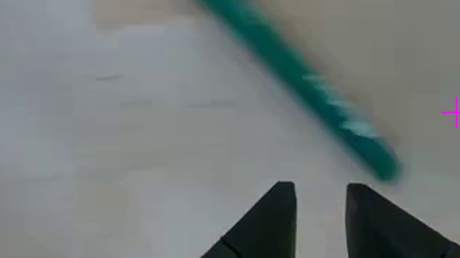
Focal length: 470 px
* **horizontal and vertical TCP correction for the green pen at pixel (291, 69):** 1 centimetre left; 3 centimetres up
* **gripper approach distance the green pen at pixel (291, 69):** 2 centimetres
